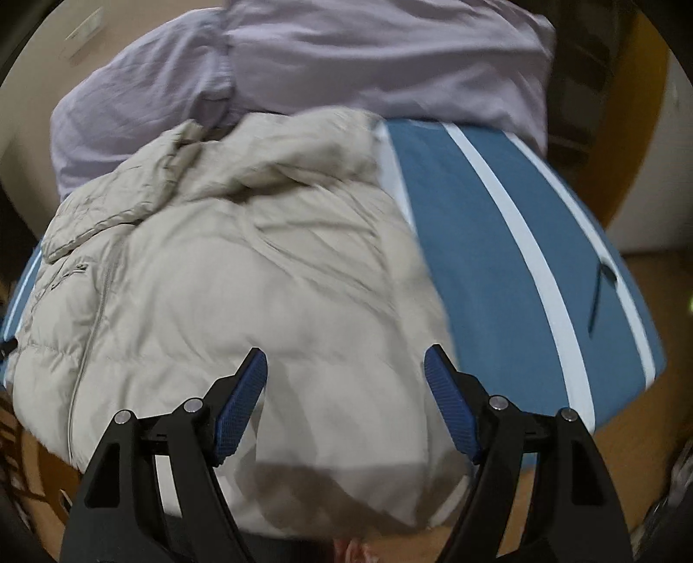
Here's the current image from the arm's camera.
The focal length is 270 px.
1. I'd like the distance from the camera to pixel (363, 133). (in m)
0.244 meters
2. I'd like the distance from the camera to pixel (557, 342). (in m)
0.157 meters
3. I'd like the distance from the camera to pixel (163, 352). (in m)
0.133 meters
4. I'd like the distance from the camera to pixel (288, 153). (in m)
0.205 meters
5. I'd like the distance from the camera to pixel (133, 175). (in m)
0.237 meters
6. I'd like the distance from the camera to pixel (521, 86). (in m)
0.334 meters
